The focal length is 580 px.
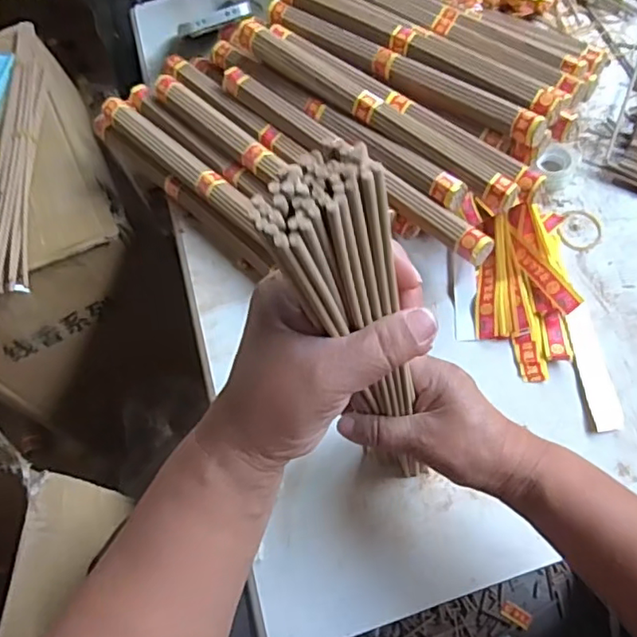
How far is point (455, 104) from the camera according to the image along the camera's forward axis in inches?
21.32

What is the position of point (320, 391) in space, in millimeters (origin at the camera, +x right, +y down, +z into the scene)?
(2, 29, 230)

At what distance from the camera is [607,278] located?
0.501 metres

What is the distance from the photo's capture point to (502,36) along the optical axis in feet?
1.990

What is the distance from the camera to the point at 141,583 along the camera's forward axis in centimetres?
25.9

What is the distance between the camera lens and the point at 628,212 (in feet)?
1.754

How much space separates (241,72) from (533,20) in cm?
35.4

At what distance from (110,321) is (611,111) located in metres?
0.636

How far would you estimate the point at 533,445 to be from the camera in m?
0.322

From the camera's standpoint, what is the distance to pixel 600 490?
300 mm

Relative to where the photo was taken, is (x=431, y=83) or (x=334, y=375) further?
(x=431, y=83)

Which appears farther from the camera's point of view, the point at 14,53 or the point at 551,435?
the point at 14,53

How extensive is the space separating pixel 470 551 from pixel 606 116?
1.526 feet

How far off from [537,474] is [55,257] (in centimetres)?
55.9

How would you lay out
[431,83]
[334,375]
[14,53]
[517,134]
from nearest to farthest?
[334,375] → [517,134] → [431,83] → [14,53]

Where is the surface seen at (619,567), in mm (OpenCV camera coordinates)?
(160, 132, 282)

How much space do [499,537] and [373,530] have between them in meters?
0.094

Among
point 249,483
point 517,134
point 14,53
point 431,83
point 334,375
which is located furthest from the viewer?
point 14,53

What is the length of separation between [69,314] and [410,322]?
59.4 centimetres

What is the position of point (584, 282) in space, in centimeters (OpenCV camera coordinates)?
(24.1, -3.2, 50.3)

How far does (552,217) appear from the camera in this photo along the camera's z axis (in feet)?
1.770

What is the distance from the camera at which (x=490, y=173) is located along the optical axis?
49.6 centimetres

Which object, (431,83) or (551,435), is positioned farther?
(431,83)
